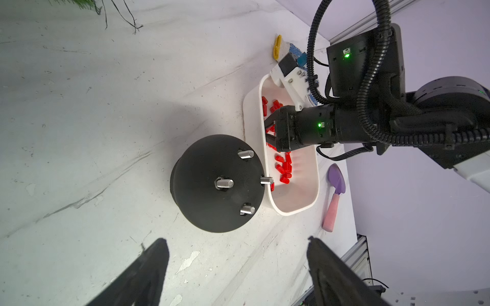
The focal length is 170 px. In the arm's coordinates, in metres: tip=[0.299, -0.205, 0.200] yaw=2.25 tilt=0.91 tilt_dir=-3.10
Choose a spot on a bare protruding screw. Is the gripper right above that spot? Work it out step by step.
Bare protruding screw: at (245, 154)
Spot straight below the gripper: (159, 213)
Offset right in the picture: about 0.056 m
Offset up in the picture: about 0.066 m
Picture right, in the arm's axes = (cos(yaw), sin(yaw)) = (cos(2.25), sin(2.25)) = (-0.628, 0.778)
Picture up, in the arm's axes = (-sin(yaw), cos(yaw)) = (-0.778, -0.628)
Move = offset right * picture right + offset up * picture up = 0.056 * (-0.628, 0.778) + 0.066 * (-0.778, -0.628) = (-0.087, 0.002) m
New position = tip + move = (0.299, -0.205) + (-0.087, 0.002) = (0.212, -0.203) m
Distance to move = sqrt((-0.087)^2 + 0.002^2) = 0.087 m
Lined up (within 0.02 m)? 0.087 >= 0.02, so no
